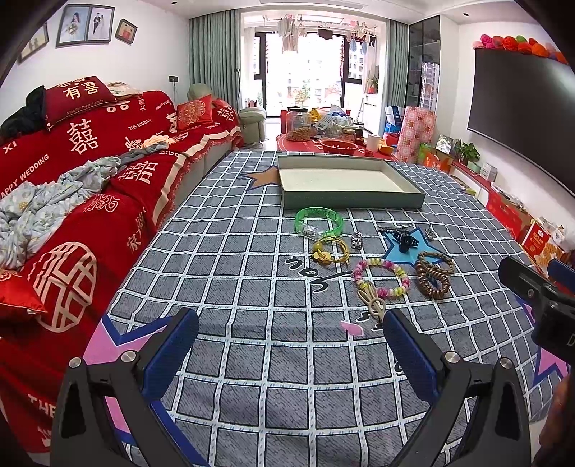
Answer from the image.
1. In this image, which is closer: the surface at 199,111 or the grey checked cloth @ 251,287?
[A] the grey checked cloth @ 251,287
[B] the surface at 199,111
[A]
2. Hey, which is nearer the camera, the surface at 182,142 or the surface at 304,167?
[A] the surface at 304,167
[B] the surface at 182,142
[A]
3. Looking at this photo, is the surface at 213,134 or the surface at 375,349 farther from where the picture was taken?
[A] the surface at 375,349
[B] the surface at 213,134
[B]
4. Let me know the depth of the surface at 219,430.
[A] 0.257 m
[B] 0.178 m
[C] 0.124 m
[C]
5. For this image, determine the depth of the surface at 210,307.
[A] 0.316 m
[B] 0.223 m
[B]
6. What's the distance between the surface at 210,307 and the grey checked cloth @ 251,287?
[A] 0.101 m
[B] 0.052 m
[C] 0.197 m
[B]
